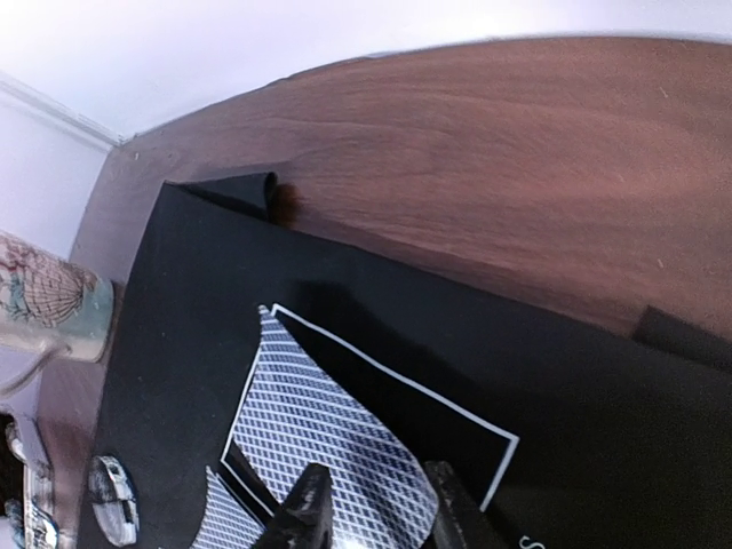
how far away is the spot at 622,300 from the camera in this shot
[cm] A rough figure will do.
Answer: 8
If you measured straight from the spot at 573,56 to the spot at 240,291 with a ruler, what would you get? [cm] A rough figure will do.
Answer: 15
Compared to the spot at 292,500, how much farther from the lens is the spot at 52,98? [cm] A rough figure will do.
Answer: 33
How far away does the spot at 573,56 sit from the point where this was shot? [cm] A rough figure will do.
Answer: 11
